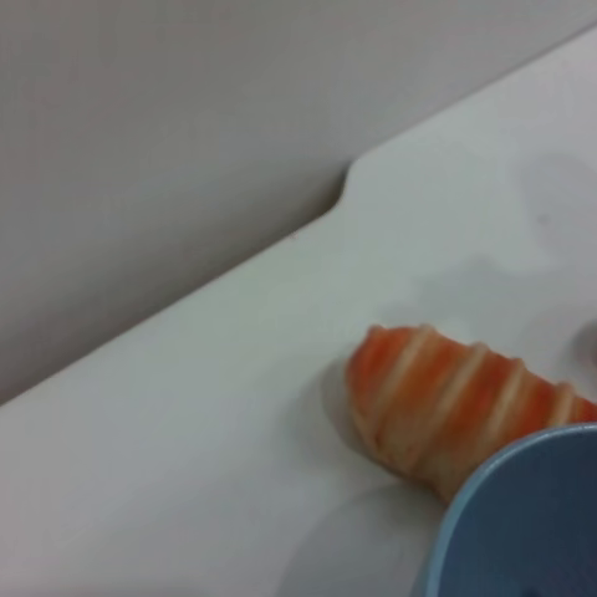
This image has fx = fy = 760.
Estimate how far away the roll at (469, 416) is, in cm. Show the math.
Real span ≈ 5.6 cm
Endpoints: (434, 490), (500, 354)
Span in the image = √((500 - 434)² + (490 - 354)²) = 151 px
Depth = focal length · real span / span in the image = 760 · 5.6 / 151 = 28.2 cm
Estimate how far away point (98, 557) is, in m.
0.26
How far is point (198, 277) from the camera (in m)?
0.39
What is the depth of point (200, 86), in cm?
30.7
